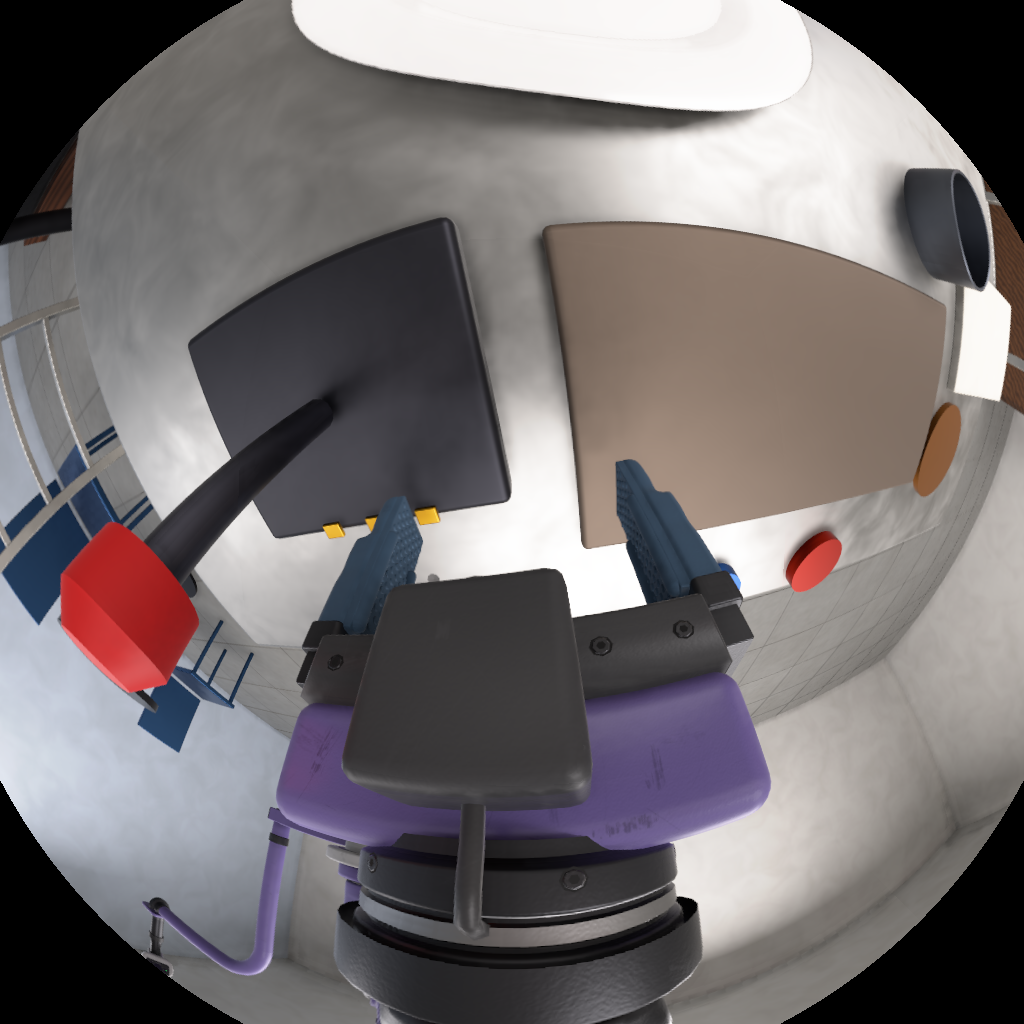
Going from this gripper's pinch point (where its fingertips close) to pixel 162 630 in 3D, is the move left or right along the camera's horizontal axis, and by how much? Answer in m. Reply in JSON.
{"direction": "left", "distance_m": 0.072}

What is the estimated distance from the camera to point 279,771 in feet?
8.646

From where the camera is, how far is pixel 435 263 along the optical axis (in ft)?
0.365

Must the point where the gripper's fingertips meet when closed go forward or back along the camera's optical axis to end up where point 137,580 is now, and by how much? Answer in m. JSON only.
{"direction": "back", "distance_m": 0.119}

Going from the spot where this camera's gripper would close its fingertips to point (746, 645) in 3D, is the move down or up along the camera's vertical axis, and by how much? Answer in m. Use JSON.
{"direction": "down", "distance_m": 0.036}

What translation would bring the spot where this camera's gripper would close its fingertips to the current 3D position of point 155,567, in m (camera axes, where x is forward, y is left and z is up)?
(-0.114, 0.074, -0.015)

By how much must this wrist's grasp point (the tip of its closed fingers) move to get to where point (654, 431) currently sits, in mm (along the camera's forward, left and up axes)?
(7, -73, 38)

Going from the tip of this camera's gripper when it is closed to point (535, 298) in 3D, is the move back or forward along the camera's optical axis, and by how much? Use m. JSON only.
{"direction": "back", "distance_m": 0.020}

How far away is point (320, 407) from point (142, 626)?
118 mm

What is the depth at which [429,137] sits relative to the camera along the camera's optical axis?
0.088 metres

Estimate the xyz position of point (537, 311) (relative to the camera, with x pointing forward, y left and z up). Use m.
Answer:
(0.142, -0.012, 0.092)

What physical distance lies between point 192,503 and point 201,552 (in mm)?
14

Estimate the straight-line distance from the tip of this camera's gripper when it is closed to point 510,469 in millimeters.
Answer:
37

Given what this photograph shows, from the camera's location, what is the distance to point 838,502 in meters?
0.202

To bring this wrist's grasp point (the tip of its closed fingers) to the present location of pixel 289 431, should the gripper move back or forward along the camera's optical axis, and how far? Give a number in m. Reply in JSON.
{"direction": "back", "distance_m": 0.048}

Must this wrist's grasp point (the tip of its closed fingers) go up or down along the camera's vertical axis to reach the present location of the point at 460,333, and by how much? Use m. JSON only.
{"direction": "up", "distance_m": 0.069}

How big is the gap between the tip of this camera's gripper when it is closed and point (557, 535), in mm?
67

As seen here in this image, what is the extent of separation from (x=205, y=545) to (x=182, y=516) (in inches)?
0.41

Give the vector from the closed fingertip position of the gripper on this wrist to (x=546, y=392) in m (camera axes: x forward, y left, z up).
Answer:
(0.007, -0.017, 0.055)

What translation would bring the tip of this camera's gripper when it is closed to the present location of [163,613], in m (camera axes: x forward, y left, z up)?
(-0.115, 0.072, -0.025)
